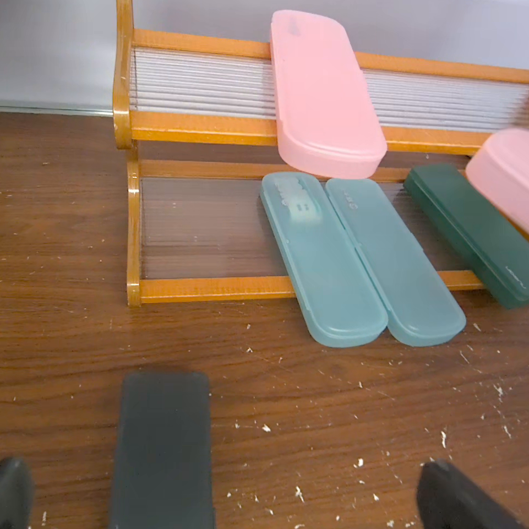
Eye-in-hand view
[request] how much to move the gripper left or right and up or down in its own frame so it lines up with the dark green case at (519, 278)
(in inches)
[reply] 11.9 inches right, 4.3 inches down
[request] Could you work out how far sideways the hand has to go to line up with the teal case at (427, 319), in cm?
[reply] 18.1 centimetres right
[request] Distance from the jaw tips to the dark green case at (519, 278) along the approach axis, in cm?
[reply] ~27.8 centimetres
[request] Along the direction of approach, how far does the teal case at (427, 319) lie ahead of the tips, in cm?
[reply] ~22.2 centimetres
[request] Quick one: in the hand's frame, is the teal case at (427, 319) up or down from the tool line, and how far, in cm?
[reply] 12.0 centimetres down
